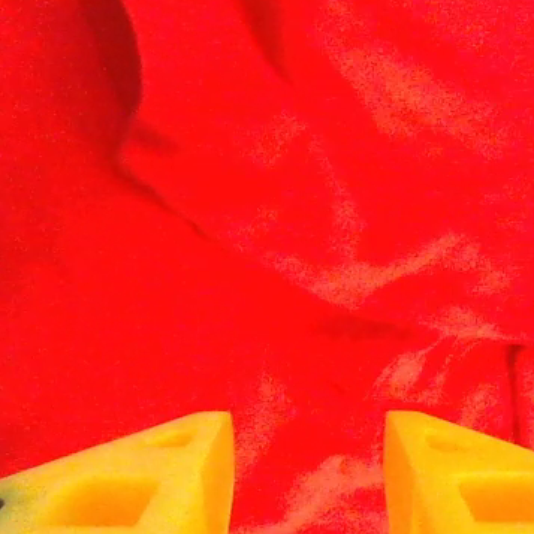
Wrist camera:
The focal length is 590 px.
(1) Which way should the end effector shift to line up with the cloth at (358, 186), left or right?
Solution: right
(2) Along the gripper's pointing direction, how far is the fingertip plane from the cloth at (358, 186) in centimeters? Roughly is fine. Just the number.
Solution: 8
